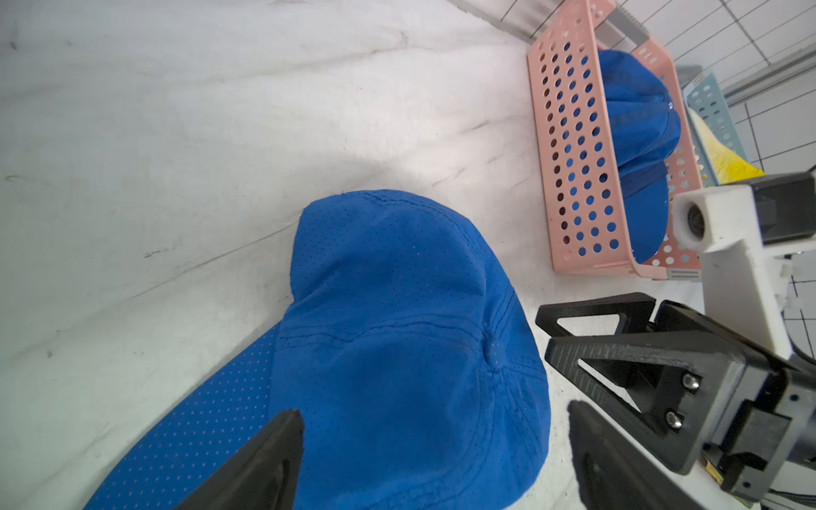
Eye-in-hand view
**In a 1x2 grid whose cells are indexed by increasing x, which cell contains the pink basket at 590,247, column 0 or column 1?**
Column 1

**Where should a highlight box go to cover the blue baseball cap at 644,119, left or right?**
Right

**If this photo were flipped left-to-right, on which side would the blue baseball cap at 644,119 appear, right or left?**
Left

